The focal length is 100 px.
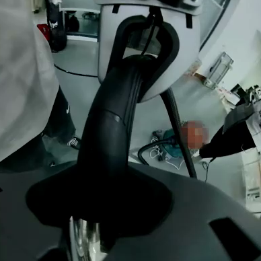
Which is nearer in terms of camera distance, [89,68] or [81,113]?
[81,113]

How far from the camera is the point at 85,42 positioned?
1.52 metres

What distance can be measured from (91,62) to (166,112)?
142.2cm

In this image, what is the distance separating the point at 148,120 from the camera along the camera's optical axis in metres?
1.30

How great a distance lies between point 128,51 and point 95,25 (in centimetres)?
93.4

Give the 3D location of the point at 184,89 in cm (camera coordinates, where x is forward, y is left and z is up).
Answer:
(199.3, -114.1, 78.1)

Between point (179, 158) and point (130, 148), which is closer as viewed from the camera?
point (130, 148)

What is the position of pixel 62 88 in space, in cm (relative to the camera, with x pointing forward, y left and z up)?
(98.3, 82.0, 49.6)

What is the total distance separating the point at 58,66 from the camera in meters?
1.07

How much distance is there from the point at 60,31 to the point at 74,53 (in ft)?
1.63

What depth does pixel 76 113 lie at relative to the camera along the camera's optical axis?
969 millimetres

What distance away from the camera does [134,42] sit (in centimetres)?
186.5

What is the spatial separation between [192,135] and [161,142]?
0.902 ft

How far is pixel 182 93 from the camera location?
6.231ft

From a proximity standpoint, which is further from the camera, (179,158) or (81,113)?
(179,158)

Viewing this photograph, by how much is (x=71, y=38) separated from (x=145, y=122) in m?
2.37

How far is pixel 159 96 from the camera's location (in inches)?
62.15

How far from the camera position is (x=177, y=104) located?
1.68 m

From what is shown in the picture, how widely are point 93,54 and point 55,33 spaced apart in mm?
795

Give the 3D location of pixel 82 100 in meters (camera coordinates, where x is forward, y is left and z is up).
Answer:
(1.046, 0.538, 0.340)

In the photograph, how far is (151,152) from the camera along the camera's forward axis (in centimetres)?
114.8
